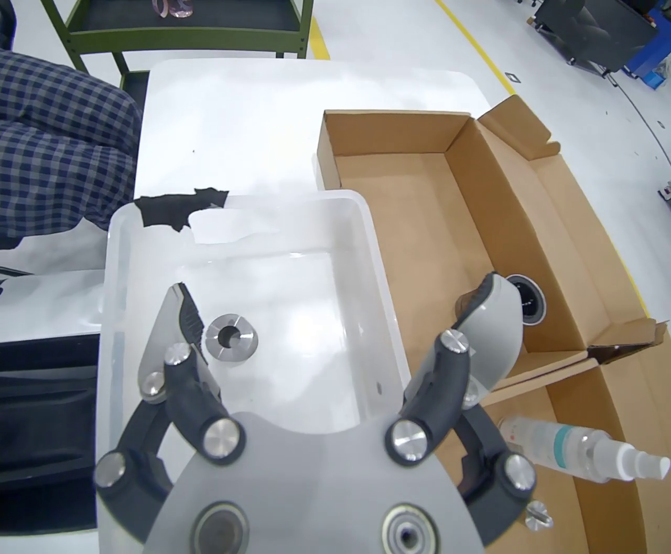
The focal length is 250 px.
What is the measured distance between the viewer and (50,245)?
2.220 feet

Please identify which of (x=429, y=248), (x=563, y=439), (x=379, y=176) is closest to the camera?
(x=563, y=439)

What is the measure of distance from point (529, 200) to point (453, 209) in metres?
0.094

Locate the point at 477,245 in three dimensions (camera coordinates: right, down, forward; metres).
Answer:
(0.206, -0.029, 0.334)

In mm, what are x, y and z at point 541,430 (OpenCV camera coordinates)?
(196, 149, 209)

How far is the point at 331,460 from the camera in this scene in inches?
2.13

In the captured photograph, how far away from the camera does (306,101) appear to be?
0.387m

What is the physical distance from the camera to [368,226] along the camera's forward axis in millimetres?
207

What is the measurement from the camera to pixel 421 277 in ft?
0.998

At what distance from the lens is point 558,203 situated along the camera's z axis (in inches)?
16.11

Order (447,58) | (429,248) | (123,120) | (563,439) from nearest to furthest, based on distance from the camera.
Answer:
(563,439) → (429,248) → (123,120) → (447,58)

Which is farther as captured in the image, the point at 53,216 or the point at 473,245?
the point at 53,216

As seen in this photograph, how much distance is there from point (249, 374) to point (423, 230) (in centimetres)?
26.9

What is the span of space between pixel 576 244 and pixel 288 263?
471 millimetres

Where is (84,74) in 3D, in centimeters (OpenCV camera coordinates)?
(-44.2, -35.1, 41.0)

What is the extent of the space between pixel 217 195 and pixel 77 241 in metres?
0.818

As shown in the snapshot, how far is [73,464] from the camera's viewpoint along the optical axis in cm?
41.2

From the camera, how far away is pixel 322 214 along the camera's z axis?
0.754 ft

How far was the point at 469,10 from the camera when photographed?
7.392ft

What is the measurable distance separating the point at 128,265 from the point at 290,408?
0.610 feet

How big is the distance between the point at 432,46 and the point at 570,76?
5.441ft

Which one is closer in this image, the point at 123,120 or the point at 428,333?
the point at 428,333

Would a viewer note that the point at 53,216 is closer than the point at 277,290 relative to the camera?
No
